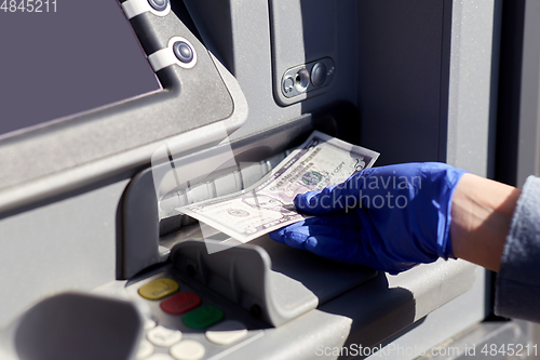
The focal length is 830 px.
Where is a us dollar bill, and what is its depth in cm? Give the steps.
Location: (283, 189)
Opposite edges: (212, 226), (365, 148)
Apparent span = √((365 − 212)² + (226 − 148)²) = 172 px
Physical span ≈ 15.1 cm
Depth = focal length × physical span ÷ apparent span = 830 × 15.1 ÷ 172 = 72.9 cm
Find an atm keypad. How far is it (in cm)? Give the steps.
Location: (187, 321)
Opposite edges: (129, 292), (254, 338)
Apparent span = √((254 − 129)² + (338 − 292)²) = 133 px
Physical span ≈ 9.5 cm
Depth = focal length × physical span ÷ apparent span = 830 × 9.5 ÷ 133 = 59.3 cm
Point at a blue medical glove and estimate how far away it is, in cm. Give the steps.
Location: (380, 216)
Opposite edges: (270, 236), (449, 203)
Apparent span = √((449 − 270)² + (236 − 203)²) = 182 px
Physical span ≈ 14.4 cm
Depth = focal length × physical span ÷ apparent span = 830 × 14.4 ÷ 182 = 65.7 cm
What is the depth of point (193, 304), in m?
0.607
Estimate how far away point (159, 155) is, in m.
0.633
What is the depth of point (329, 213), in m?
0.693
